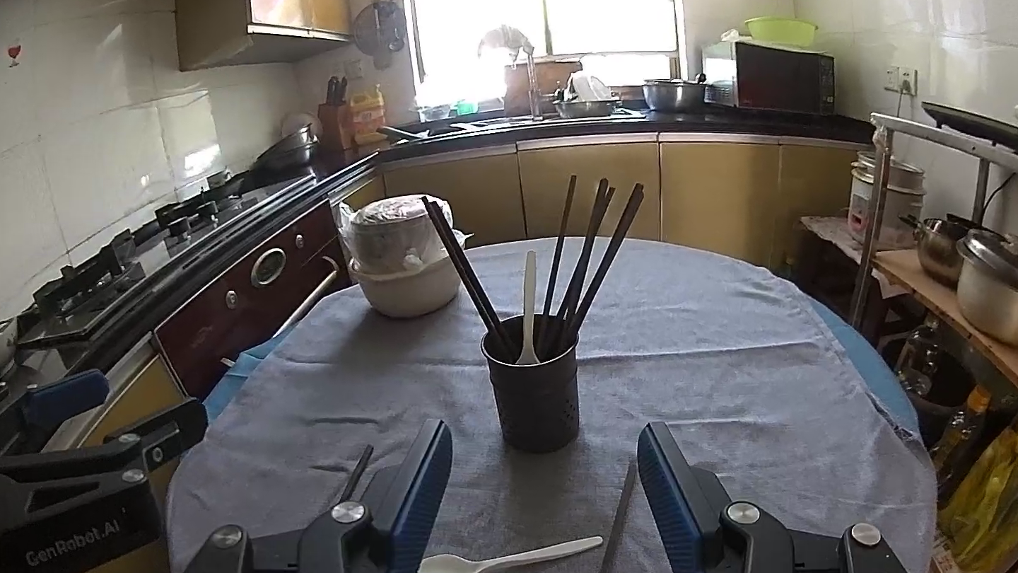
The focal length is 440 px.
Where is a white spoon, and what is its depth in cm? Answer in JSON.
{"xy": [445, 570], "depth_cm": 27.4}
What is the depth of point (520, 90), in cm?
157.5
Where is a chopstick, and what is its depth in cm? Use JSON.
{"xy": [456, 254], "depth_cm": 36.8}
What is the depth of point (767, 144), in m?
1.178
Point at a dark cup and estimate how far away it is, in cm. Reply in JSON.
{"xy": [539, 407], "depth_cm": 35.5}
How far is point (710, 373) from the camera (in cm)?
44.9
